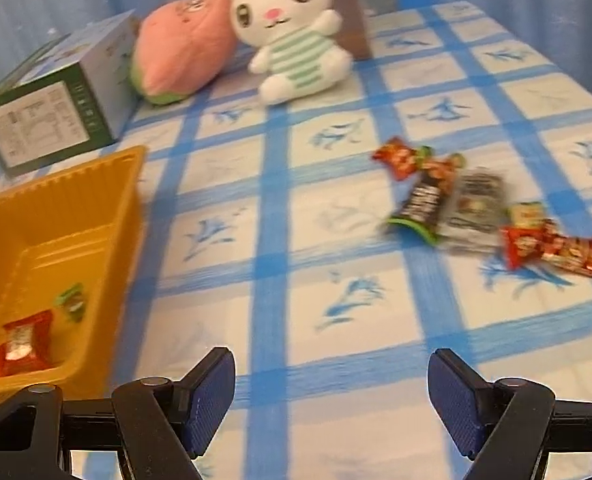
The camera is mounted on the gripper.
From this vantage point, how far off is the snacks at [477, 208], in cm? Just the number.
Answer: 35.5
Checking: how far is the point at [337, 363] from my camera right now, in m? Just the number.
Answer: 0.316
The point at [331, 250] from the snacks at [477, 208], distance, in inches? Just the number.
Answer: 4.6
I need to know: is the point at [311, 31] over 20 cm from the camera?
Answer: yes
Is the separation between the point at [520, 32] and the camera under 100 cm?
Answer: yes
